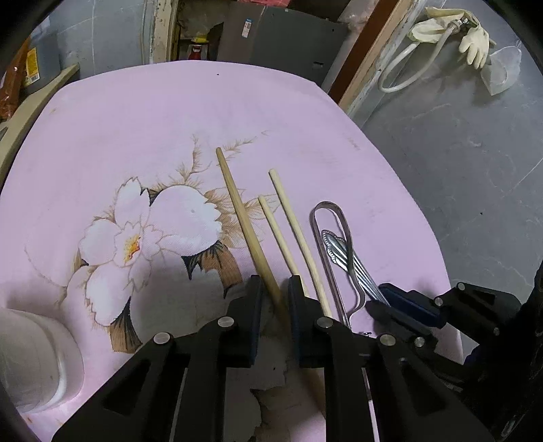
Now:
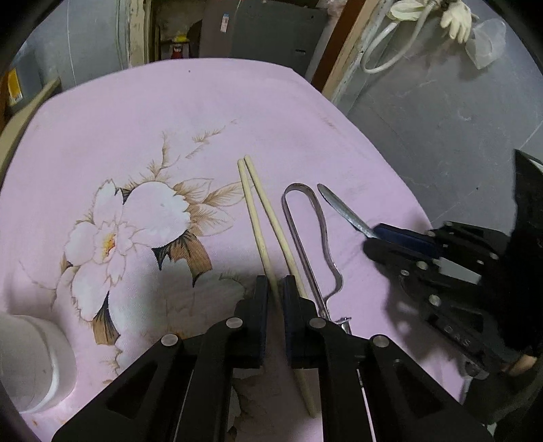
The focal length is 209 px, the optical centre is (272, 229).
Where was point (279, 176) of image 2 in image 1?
[307, 193]
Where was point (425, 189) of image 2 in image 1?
[430, 211]
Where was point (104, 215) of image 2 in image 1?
[127, 215]
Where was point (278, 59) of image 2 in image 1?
[296, 69]
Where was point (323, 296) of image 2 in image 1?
[347, 310]
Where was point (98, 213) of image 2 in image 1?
[121, 212]
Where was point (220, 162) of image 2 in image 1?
[252, 173]
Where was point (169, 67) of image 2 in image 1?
[197, 67]
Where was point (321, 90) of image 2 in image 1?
[337, 105]
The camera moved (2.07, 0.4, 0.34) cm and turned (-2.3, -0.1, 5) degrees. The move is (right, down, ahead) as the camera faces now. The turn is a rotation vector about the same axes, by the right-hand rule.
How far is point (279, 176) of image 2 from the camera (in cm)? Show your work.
In image 1: (307, 193)
Lens distortion: small
Without the rotation = (307, 193) rotated by (2.3, 0.1, -5) degrees = (304, 181)
Disparity in x = 304 - 279 = 25 px
Pixels from centre = 304 - 272 = 32 px
Depth = (focal length × move right - pixels from centre × move ahead) / disparity = (209 × 2.07 - 32 × 0.34) / 25 = (432.63 - 10.88) / 25 = 421.75 / 25 = 16.9 cm
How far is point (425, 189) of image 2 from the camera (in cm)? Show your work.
In image 1: (430, 211)
Lens distortion: too large to triangulate
Depth by eye ≈ 60.3 cm
